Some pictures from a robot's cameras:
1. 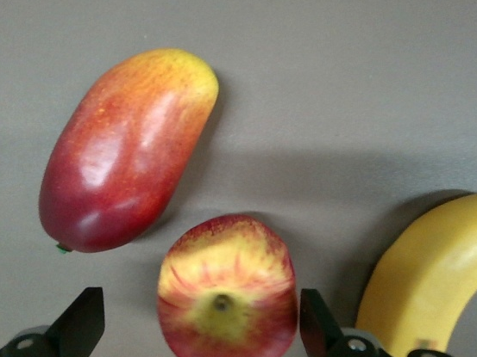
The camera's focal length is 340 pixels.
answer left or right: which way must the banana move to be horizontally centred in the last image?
left

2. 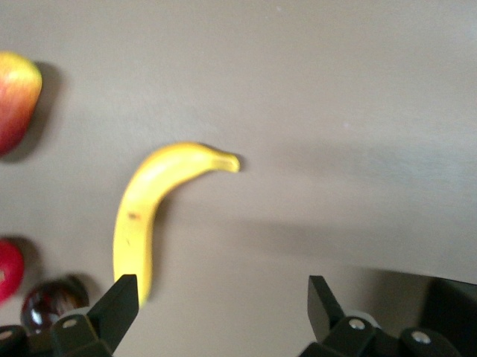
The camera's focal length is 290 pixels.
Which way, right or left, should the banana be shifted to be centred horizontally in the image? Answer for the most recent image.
right

